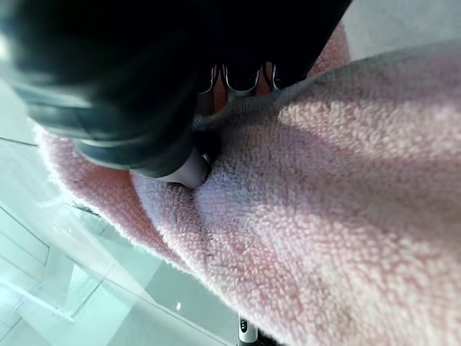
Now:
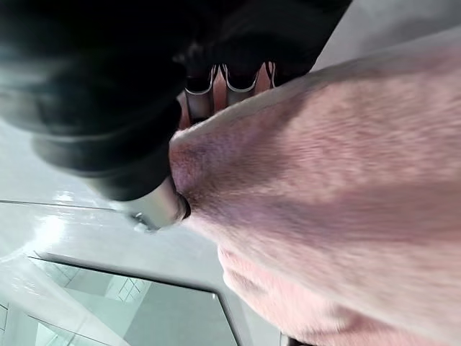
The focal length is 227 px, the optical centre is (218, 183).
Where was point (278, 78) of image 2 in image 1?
moved
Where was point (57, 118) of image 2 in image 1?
on the gripper
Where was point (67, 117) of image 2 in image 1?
on the gripper
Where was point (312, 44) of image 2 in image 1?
on the gripper
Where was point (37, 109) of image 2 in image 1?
on the gripper
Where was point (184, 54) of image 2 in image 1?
on the gripper
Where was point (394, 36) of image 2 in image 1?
out of view
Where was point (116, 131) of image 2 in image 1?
on the gripper
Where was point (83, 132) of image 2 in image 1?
on the gripper
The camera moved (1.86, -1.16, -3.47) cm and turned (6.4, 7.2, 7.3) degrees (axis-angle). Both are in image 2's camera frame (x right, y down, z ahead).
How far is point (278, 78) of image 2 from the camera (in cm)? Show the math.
Match in image 1: it moved, so can't triangulate
Depth by eye ~ 9.6 cm
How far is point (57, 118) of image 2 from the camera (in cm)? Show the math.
Match in image 1: it moves with the camera, so can't triangulate
Depth by eye ~ 5.9 cm
